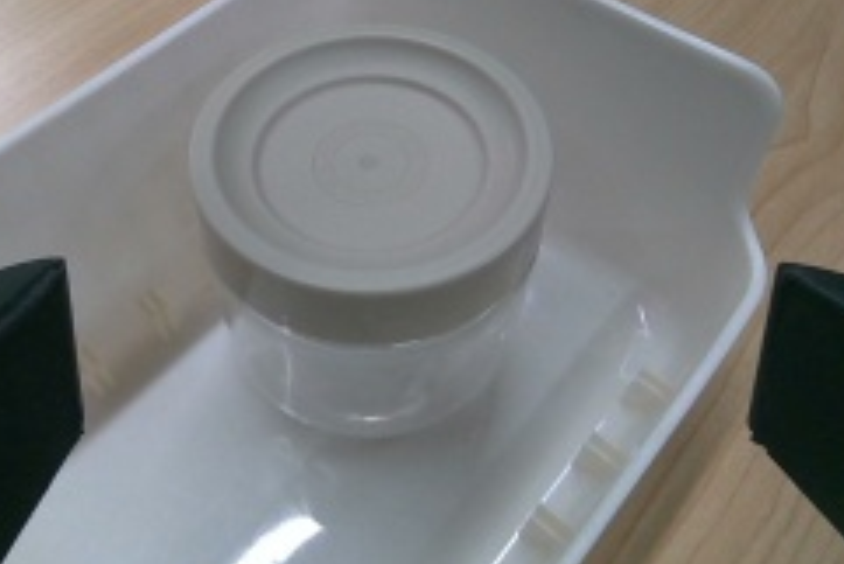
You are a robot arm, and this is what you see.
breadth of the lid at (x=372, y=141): 7 cm
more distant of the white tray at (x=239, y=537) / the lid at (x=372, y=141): the white tray
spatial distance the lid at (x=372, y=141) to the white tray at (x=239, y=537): 11 cm
